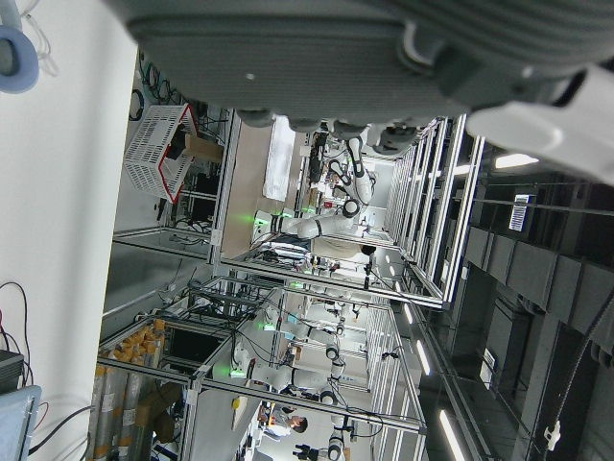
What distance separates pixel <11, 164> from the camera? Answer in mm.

~838 millimeters

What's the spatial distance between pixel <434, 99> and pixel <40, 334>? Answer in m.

~1.064 meters

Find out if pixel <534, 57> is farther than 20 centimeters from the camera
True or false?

false

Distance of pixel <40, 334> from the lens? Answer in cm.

~94.3 centimeters

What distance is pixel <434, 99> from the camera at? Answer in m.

~0.102 meters

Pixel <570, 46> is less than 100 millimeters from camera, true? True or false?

true

